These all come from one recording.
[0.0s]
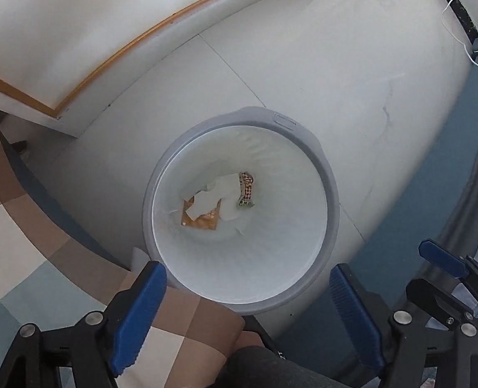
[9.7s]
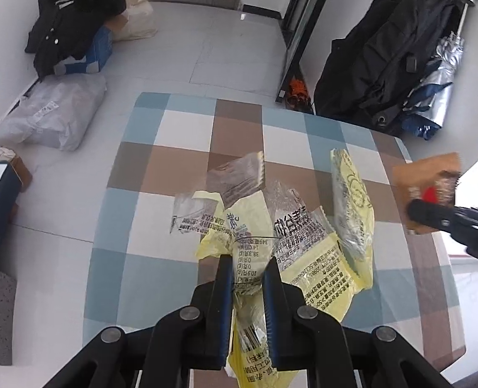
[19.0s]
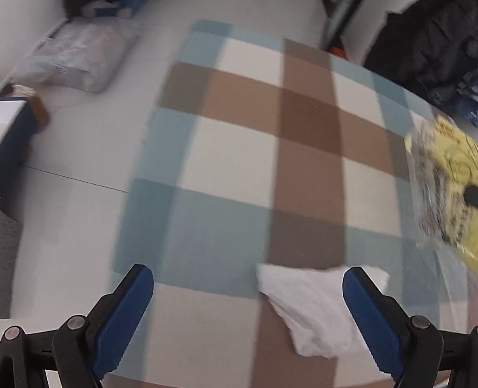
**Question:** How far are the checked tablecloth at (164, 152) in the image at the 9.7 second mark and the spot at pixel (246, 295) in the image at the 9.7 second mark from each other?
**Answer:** Straight line: 19.4 cm.

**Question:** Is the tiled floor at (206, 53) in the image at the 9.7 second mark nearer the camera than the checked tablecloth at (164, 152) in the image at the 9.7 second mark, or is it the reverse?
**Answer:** The closer one is the checked tablecloth.

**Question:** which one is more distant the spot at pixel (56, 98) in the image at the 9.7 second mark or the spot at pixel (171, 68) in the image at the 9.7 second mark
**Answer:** That would be the spot at pixel (171, 68) in the image at the 9.7 second mark.

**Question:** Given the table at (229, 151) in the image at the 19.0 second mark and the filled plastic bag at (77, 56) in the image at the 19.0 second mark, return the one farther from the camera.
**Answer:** The filled plastic bag is the more distant one.

